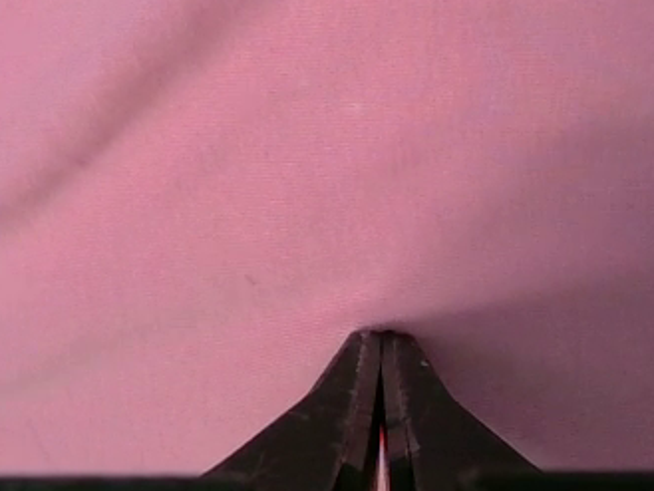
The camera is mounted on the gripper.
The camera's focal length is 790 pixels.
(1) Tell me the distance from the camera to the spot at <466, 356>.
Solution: Approximately 139 millimetres
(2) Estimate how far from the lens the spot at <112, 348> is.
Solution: Approximately 179 millimetres
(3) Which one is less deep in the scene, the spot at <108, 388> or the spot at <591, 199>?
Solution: The spot at <591, 199>
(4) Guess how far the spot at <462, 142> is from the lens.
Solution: Approximately 128 millimetres
